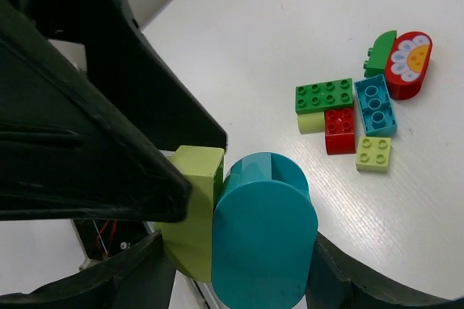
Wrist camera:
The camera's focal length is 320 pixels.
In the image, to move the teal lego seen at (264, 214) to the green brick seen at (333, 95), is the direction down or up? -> up
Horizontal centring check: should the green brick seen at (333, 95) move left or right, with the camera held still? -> left
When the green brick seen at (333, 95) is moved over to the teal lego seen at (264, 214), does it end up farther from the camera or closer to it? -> closer
